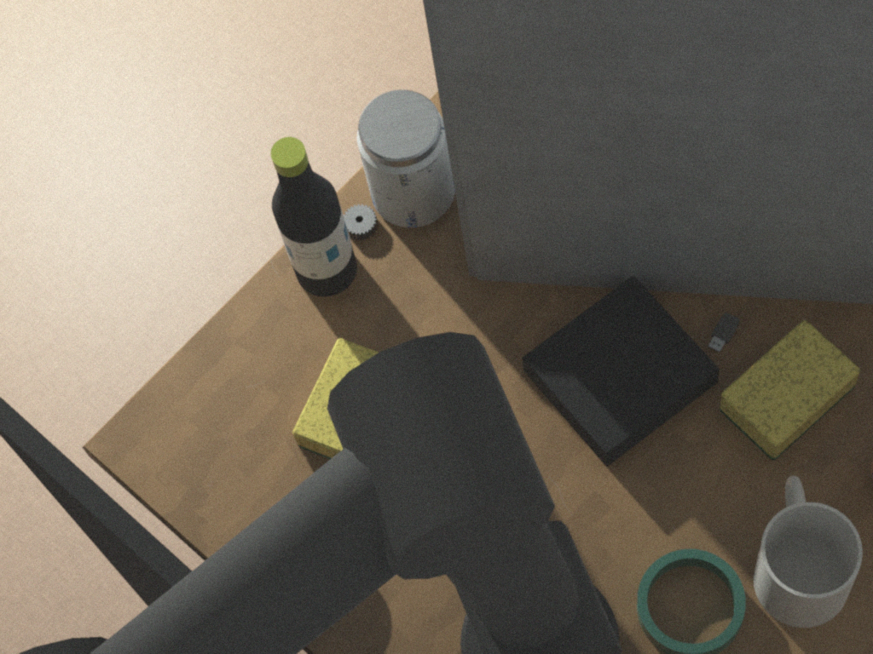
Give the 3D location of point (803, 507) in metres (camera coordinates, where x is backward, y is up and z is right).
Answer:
(-1.575, -0.152, 0.309)

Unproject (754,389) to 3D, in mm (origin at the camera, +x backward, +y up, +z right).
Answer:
(-1674, -56, 285)

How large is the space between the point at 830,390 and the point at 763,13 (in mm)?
460

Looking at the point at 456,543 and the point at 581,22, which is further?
the point at 581,22

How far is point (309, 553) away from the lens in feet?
3.618

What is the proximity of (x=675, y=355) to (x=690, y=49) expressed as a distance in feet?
1.306

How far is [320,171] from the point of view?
2538 millimetres

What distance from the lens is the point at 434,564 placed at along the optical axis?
1.123m

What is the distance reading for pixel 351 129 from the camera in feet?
8.399

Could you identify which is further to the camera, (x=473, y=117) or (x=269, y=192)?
(x=269, y=192)

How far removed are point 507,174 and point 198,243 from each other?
99.9 cm

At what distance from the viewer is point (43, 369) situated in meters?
2.455

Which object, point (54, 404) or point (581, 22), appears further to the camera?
point (54, 404)

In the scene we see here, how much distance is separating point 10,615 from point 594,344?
3.188 ft

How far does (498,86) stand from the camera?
1.453 meters

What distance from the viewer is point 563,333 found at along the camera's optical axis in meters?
1.718

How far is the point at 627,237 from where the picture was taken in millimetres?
1669
